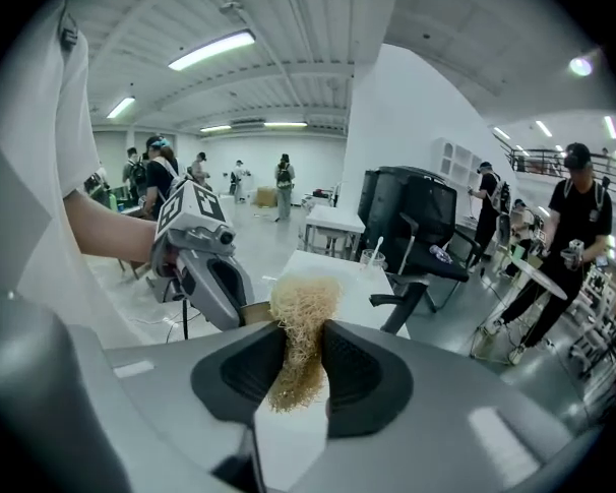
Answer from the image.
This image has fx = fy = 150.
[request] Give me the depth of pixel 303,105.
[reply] About 114.8 in from the camera.
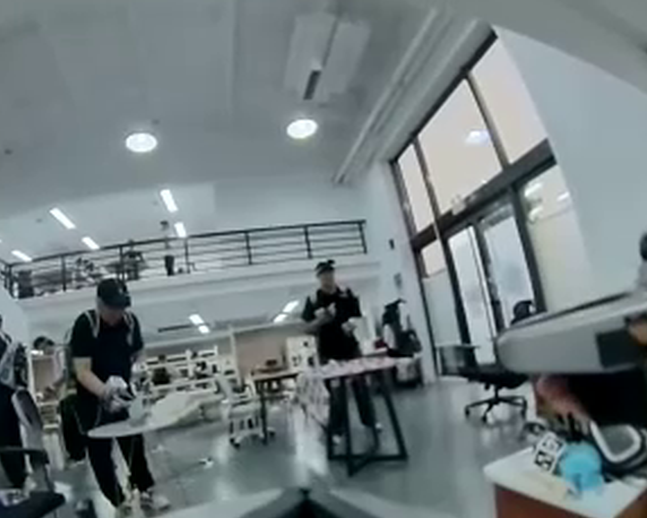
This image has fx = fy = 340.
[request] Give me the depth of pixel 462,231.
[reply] About 209.9 in from the camera.
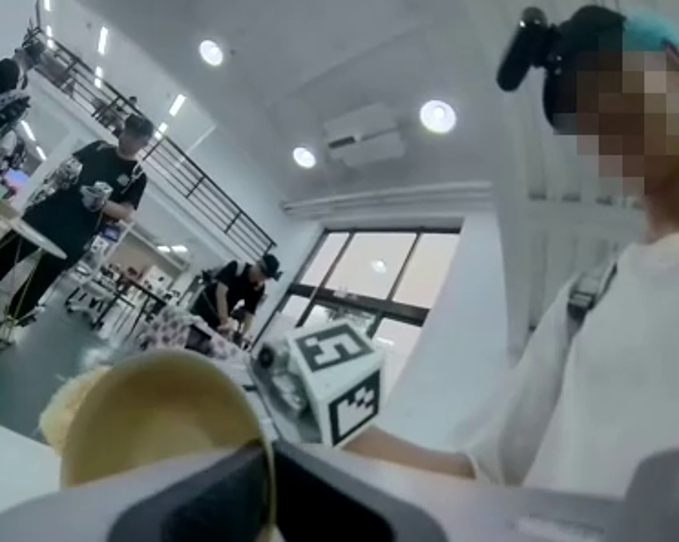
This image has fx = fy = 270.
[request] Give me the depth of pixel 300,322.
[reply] About 225.5 in from the camera.
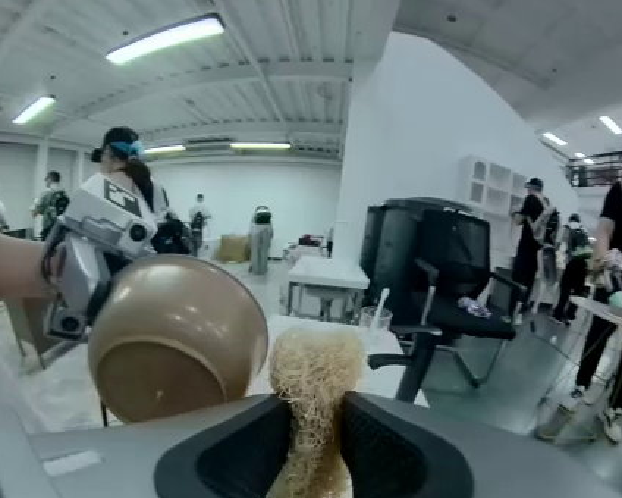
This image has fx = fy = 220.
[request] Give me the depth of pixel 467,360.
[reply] About 48.1 in from the camera.
